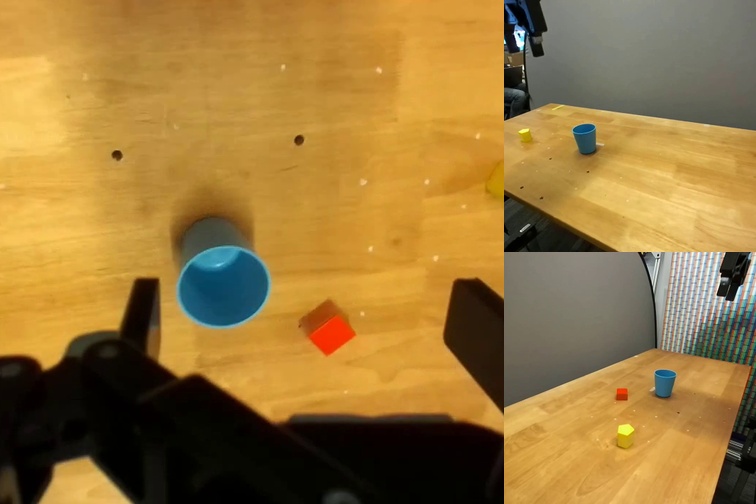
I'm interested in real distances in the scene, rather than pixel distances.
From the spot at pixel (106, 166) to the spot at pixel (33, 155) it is 2.4 inches.
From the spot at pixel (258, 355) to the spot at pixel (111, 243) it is 7.9 inches.
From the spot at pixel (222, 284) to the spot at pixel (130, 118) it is 6.7 inches.
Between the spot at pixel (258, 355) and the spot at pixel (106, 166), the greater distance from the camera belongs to the spot at pixel (258, 355).
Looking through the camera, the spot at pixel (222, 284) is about 19.8 inches away.
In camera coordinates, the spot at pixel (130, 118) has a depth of 17.7 inches.
